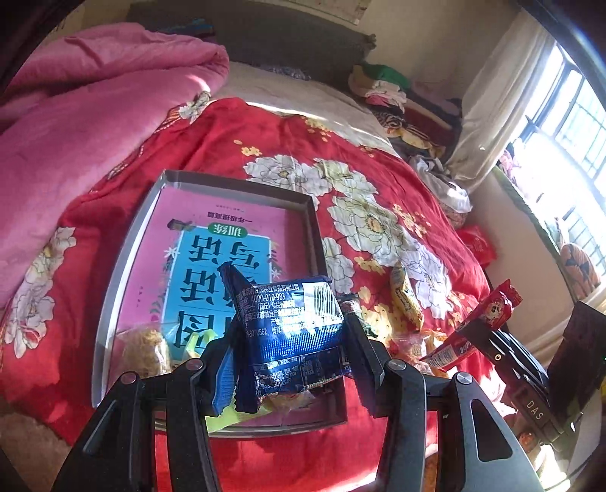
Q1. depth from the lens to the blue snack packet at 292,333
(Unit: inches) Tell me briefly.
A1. 3.8 inches, roughly.

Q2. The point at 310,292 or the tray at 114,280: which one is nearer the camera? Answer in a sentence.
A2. The point at 310,292 is closest.

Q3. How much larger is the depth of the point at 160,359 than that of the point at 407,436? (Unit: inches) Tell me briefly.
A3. By about 4.3 inches.

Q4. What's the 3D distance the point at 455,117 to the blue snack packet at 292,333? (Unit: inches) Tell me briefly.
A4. Just about 84.7 inches.

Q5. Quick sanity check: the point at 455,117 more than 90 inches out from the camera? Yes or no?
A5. No

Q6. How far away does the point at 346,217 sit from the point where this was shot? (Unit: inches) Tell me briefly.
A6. Depth: 15.2 inches.

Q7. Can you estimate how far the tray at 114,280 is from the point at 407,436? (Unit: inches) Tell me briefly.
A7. Somewhere around 9.7 inches.

